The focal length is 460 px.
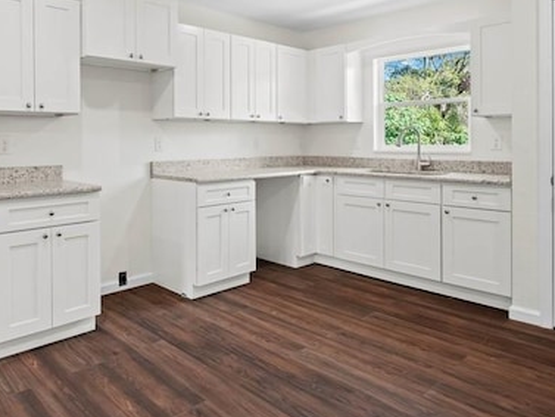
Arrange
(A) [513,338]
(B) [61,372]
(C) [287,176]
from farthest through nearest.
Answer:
(C) [287,176]
(A) [513,338]
(B) [61,372]

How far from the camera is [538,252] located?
128 inches

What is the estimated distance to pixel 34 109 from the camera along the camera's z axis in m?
2.66

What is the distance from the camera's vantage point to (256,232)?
4.76 metres

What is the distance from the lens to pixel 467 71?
422 cm

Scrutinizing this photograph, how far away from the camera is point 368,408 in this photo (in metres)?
2.24

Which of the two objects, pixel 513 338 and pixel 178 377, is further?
pixel 513 338

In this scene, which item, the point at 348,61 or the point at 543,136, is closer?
the point at 543,136

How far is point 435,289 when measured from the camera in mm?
3883

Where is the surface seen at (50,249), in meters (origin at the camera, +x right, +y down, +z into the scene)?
(-1.32, 0.24, 2.58)

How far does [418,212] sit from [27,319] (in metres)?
2.89

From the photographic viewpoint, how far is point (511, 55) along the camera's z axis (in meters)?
3.32

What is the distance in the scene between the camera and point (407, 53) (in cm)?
453

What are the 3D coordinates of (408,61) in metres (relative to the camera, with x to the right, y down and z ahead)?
(1.27, -1.46, 4.56)

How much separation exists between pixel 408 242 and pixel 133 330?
2.25 meters

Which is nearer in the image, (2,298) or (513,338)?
(2,298)

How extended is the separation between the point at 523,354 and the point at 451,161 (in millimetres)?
1854

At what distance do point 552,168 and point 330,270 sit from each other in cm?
198

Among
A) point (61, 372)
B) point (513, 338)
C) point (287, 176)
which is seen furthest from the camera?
point (287, 176)

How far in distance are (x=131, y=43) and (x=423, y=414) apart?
9.17ft

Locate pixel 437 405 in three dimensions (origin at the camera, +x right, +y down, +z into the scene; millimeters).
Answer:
(700, 867, 2298)

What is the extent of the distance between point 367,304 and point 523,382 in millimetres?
1173

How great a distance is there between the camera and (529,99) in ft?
10.3
